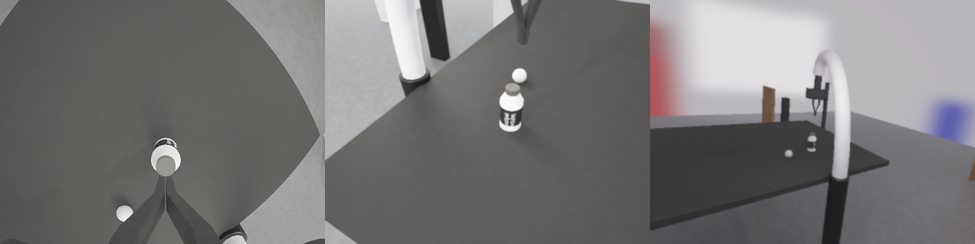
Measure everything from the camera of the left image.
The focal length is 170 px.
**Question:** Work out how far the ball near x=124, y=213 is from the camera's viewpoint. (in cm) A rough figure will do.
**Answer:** 33 centimetres

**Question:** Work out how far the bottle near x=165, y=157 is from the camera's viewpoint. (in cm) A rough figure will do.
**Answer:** 24 centimetres

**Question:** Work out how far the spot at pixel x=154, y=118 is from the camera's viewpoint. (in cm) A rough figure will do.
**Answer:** 34 centimetres

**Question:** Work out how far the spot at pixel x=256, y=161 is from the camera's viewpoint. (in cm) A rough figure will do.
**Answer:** 35 centimetres

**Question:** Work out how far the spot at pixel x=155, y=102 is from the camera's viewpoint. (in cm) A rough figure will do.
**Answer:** 34 centimetres

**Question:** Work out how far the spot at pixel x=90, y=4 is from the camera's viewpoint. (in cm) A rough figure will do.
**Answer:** 32 centimetres

